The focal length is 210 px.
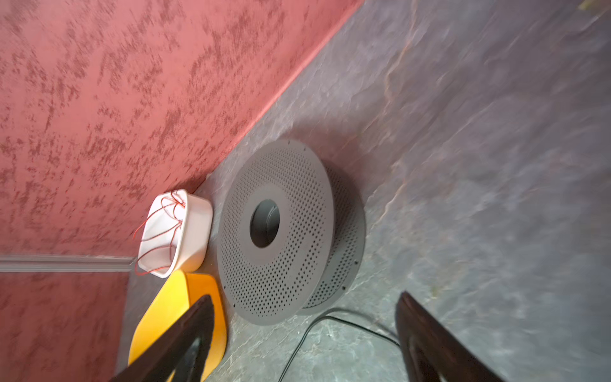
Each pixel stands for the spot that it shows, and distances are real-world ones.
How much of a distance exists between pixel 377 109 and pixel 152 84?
0.369m

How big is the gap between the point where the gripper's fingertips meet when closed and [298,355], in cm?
21.7

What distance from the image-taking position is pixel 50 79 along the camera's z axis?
0.320 meters

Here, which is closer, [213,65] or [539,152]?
[539,152]

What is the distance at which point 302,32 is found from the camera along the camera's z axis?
0.367m

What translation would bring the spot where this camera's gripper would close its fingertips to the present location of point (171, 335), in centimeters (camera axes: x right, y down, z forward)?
(-4.3, -0.3, -2.1)

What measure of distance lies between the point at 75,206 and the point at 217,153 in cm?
38.3

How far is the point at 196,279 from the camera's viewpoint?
0.367 metres

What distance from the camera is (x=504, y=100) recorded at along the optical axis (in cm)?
18.9

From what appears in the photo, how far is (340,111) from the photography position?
310 mm

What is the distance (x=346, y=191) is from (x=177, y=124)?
371mm

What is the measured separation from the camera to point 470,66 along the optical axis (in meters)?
0.214

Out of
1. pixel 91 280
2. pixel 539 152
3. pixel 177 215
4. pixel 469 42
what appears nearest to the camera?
pixel 539 152

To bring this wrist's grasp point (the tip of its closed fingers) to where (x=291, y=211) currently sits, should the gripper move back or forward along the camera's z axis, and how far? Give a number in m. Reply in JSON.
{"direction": "forward", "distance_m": 0.139}

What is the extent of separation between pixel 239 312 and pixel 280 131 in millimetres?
274

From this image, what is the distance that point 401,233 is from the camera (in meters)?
0.218

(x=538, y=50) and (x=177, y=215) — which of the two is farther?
(x=177, y=215)

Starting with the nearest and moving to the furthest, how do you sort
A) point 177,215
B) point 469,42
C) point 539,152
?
point 539,152
point 469,42
point 177,215

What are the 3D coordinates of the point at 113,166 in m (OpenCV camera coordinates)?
(-0.416, -0.040, 0.474)

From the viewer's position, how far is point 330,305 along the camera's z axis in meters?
0.248

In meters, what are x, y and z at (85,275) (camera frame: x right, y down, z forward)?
(-0.738, 0.289, 0.732)

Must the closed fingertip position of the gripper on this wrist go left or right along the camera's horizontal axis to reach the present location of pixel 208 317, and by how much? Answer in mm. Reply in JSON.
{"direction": "left", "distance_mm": 40}

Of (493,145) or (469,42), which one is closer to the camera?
(493,145)

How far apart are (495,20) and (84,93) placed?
0.559 m

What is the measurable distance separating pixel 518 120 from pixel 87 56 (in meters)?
0.526

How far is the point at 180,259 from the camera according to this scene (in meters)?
0.405

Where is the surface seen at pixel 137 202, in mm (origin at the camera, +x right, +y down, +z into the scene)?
(-453, 43, 591)
